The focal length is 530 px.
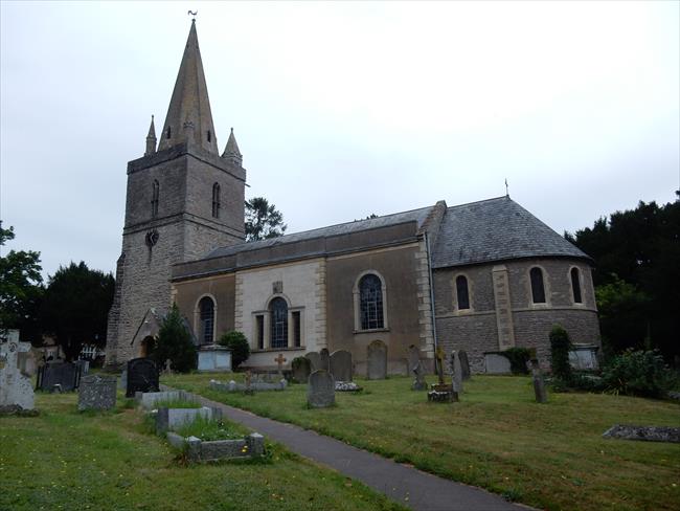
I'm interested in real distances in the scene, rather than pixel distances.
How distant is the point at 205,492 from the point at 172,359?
20165 millimetres

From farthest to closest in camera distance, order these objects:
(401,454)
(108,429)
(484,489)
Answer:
(108,429) > (401,454) > (484,489)

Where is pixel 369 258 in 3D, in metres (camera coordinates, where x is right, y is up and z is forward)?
(1.40, -0.12, 24.88)

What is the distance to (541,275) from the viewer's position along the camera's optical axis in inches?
877

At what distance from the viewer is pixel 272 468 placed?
24.2 ft

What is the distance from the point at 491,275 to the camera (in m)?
22.7

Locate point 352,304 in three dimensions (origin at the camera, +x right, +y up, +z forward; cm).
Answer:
(56, -227, 2475)

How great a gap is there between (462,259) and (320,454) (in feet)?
53.6

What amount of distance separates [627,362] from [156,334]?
2276cm

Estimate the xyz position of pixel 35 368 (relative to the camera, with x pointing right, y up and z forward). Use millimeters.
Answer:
(-13720, -5060, 23859)

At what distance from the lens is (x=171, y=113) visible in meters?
37.4

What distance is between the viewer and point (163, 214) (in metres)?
34.6

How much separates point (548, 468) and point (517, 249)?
16358 mm

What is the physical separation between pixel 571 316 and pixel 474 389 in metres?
8.21

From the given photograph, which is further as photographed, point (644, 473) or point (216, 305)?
point (216, 305)

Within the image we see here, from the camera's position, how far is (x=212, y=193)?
1420 inches

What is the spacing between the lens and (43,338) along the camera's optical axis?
4312cm

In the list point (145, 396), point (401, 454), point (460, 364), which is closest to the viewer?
point (401, 454)

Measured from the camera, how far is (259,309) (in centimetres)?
2742

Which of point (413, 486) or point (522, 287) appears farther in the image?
point (522, 287)

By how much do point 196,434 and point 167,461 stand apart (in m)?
0.87

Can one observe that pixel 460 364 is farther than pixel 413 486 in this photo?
Yes

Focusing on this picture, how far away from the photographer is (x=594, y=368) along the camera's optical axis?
19.3 m
